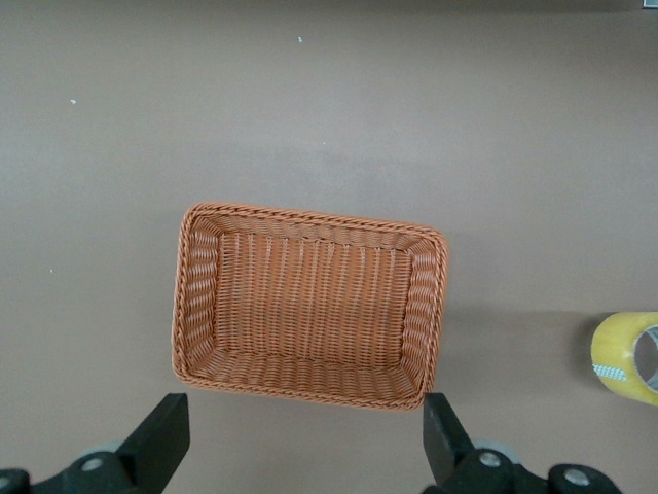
Depth to pixel (154, 411), please. I need it in millimeters. Reply in plain English.
Answer: The z-distance from the camera to pixel (154, 411) is 132 millimetres.
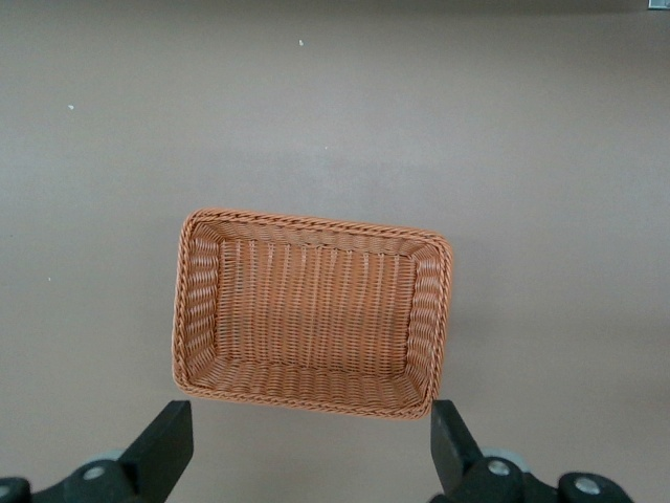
Depth to pixel (534, 415), please. I need it in millimeters. Reply in plain English.
Answer: The z-distance from the camera to pixel (534, 415) is 591 millimetres.
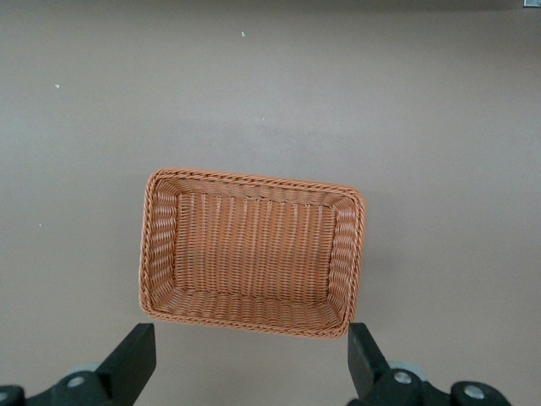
Depth to pixel (113, 355), please. I need it in millimeters. Reply in plain English.
Answer: The z-distance from the camera to pixel (113, 355) is 120 millimetres.
